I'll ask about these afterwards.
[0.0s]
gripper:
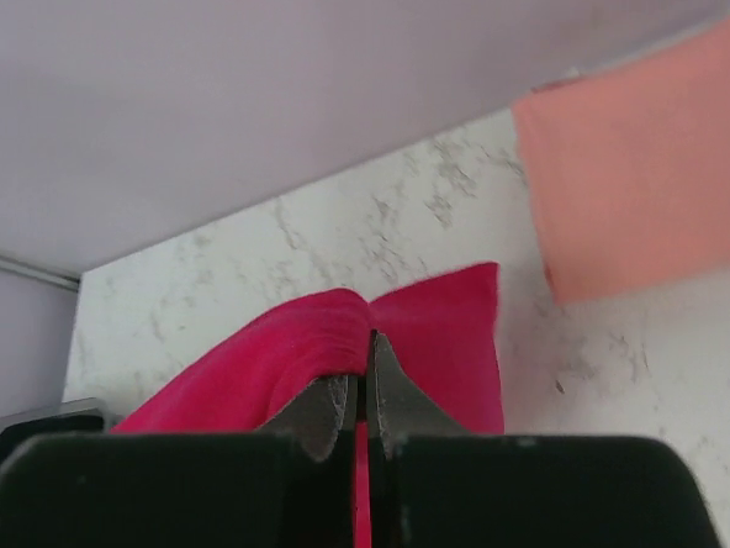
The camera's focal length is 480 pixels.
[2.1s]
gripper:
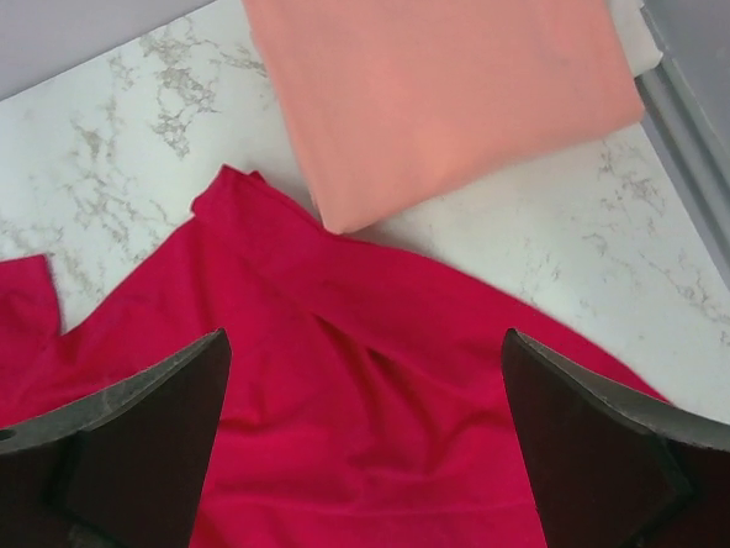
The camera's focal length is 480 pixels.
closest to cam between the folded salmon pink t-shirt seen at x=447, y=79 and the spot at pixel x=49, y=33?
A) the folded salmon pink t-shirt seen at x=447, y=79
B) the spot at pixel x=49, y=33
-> A
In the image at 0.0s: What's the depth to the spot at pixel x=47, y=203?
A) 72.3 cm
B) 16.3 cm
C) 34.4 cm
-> A
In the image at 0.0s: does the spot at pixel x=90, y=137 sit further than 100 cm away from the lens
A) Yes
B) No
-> B
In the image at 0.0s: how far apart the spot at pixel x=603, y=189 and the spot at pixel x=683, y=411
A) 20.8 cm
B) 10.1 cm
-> A
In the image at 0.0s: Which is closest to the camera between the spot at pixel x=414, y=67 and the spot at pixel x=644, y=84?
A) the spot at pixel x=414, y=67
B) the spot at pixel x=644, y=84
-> B
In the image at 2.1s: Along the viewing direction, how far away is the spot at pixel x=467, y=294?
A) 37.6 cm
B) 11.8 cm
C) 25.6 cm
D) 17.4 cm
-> A
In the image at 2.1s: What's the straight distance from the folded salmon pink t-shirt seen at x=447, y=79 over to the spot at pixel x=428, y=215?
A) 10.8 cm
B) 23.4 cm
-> A
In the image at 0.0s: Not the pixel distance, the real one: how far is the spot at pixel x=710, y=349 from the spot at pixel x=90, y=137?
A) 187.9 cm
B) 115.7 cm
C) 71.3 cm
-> C
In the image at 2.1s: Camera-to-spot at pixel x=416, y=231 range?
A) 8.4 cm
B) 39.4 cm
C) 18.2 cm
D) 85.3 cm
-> B
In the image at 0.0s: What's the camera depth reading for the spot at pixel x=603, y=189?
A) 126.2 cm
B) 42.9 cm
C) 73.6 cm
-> B
